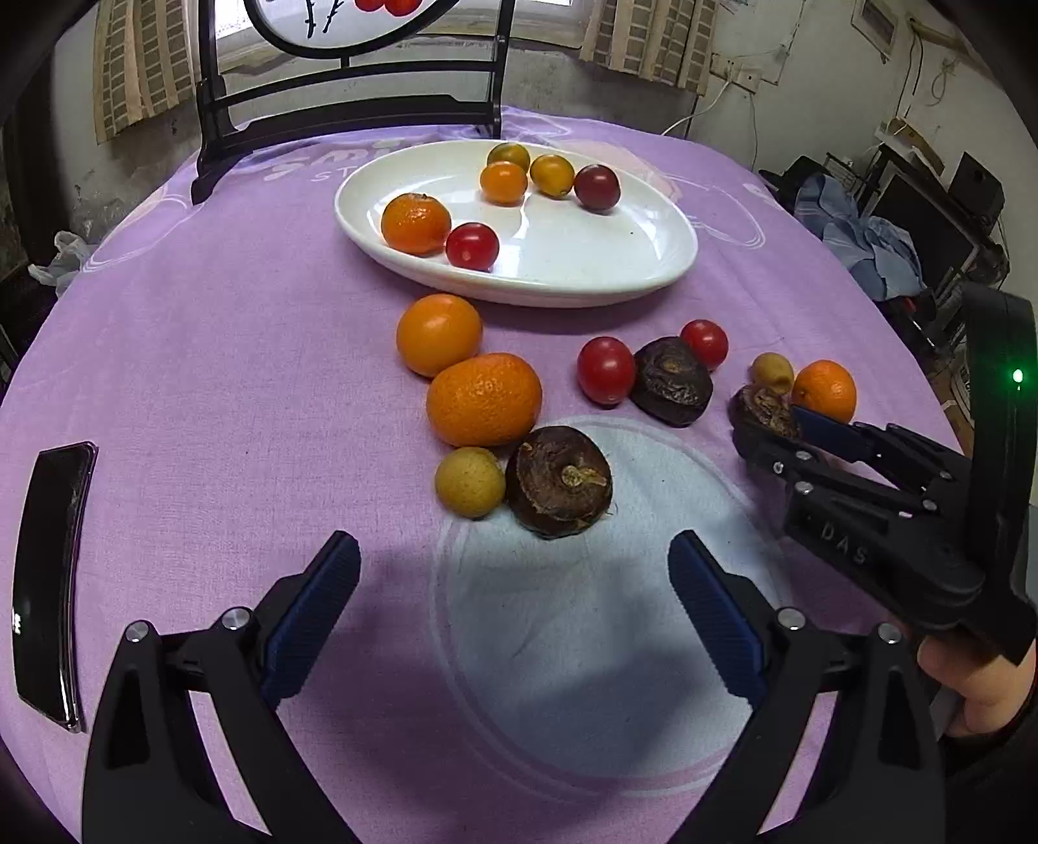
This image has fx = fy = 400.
### To put the brown fruit seen at 556,476 at the white plate seen at 564,256, which way in the frame must it move? Answer with up or down.
Up

### Does the brown fruit seen at 556,476 measure less than 0.73 inches in width?
No

### Is the white plate seen at 564,256 farther from the camera than the brown fruit seen at 556,476? Answer farther if so, closer if not.
Farther

